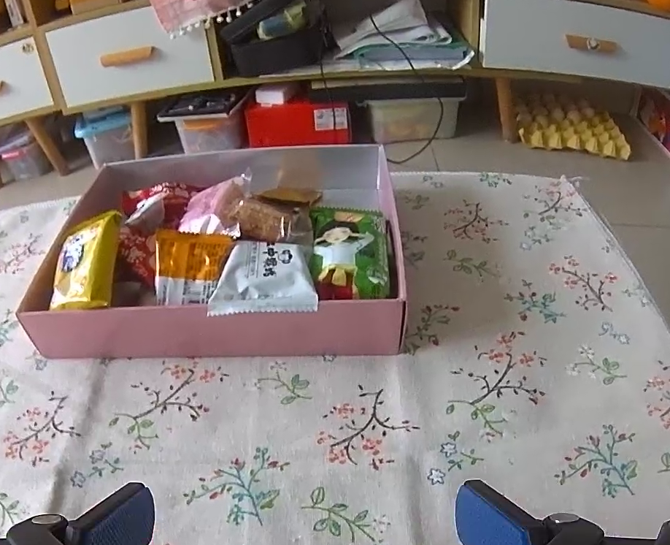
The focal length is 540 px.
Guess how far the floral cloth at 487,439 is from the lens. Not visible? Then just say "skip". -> Looks like 280 mm.
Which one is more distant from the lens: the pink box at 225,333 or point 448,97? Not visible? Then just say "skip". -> That's point 448,97.
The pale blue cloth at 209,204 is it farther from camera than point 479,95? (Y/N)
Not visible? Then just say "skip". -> skip
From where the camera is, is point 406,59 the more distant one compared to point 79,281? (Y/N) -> Y
